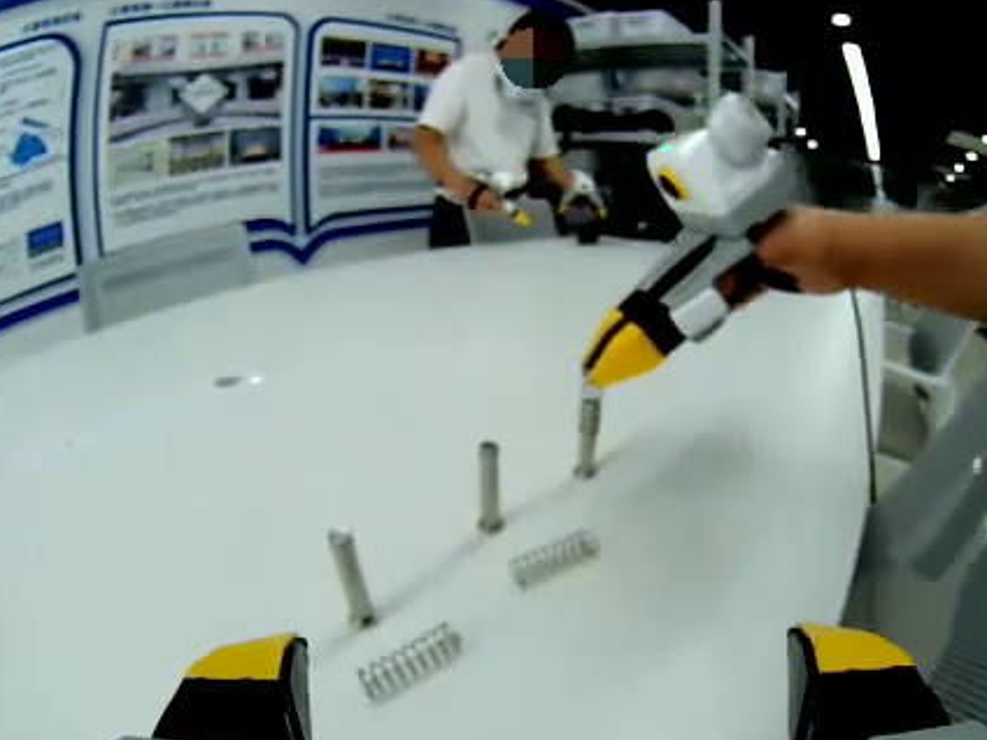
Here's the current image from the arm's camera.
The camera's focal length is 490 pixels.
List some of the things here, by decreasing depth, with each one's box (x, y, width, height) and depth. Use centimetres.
gray mesh chair: [79, 223, 177, 110]; 77.0 cm
metal cylindrical peg: [575, 389, 28, 90]; 33.4 cm
metal cylindrical peg: [477, 442, 26, 91]; 27.6 cm
metal spring: [510, 531, 91, 58]; 27.3 cm
metal cylindrical peg: [328, 531, 49, 97]; 22.2 cm
metal spring: [356, 621, 105, 82]; 21.1 cm

